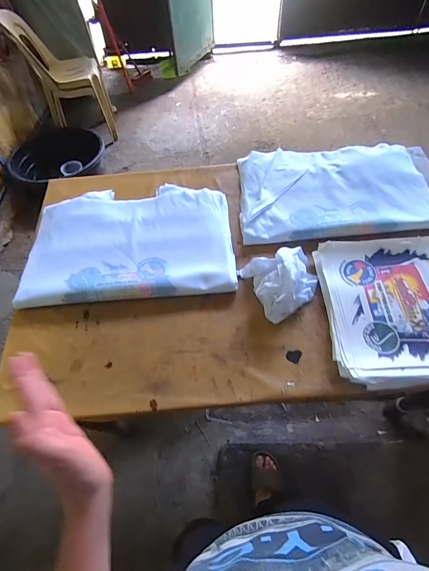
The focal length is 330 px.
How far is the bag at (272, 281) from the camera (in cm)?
78.0
